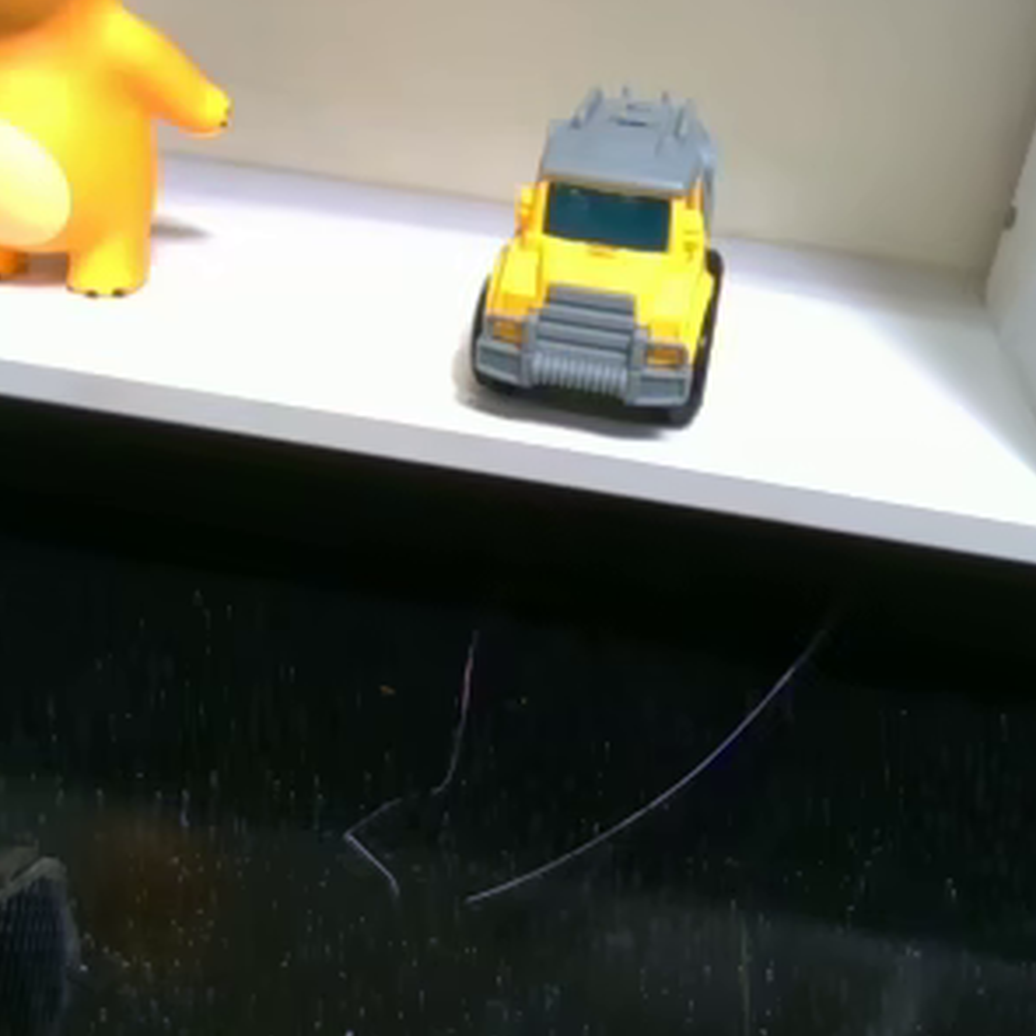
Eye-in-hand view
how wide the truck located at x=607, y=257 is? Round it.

5 centimetres

